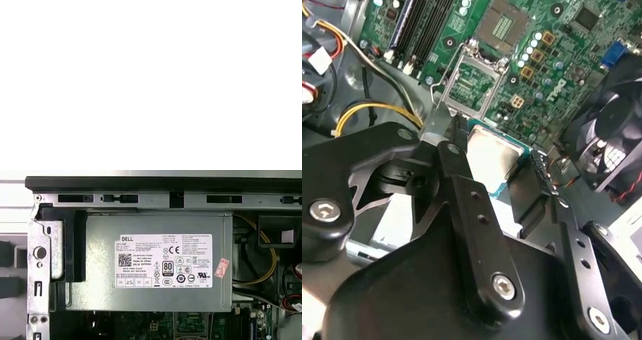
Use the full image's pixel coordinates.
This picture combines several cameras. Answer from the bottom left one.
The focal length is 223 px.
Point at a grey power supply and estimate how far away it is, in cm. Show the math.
Position in the image: (149, 261)
Edge pixels: (85, 261), (231, 261)
Size in pixels = 231 - 85 = 146 px
Actual size ~ 11.6 cm
Distance = focal length * actual size / size in pixels = 223 * 11.6 / 146 = 17.7 cm
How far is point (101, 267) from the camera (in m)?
0.177
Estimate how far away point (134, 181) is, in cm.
16.3
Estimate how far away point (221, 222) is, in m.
0.177
